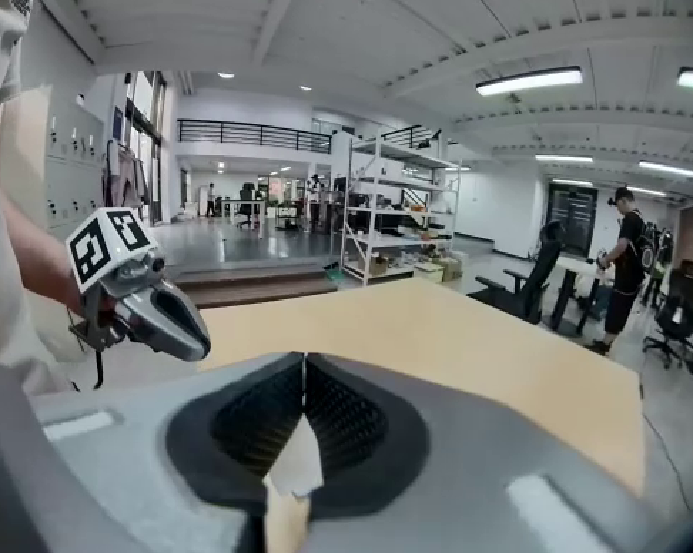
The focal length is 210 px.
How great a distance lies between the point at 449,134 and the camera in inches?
151.61

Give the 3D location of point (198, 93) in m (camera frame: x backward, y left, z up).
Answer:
(-3.517, 3.717, 4.777)

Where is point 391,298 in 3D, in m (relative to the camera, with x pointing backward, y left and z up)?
(-0.869, -0.179, -0.089)

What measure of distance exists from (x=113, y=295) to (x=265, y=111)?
6396 millimetres

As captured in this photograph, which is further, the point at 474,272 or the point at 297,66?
the point at 474,272

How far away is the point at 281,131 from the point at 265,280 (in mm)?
4517

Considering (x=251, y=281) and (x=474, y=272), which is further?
(x=474, y=272)

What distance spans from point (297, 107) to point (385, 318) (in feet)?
20.817

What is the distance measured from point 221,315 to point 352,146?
3.017 meters

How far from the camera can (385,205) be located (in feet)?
10.096

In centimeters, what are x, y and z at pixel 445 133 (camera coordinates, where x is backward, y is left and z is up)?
(-376.1, -217.1, 285.2)

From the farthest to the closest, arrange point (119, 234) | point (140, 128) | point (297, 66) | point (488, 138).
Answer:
1. point (488, 138)
2. point (140, 128)
3. point (297, 66)
4. point (119, 234)

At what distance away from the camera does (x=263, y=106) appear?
14.144 ft

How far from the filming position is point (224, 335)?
0.521 metres

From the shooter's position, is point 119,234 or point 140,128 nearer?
point 119,234

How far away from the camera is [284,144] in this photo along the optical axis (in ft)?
15.994

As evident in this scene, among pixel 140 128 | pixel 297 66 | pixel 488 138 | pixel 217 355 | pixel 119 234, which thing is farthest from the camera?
pixel 488 138

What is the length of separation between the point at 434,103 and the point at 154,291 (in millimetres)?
4575

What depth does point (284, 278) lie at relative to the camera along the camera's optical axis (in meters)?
2.652

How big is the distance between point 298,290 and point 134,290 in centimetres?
239.9

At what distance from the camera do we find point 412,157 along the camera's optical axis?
3.066 m

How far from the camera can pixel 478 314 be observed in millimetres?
793

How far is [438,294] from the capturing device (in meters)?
0.953
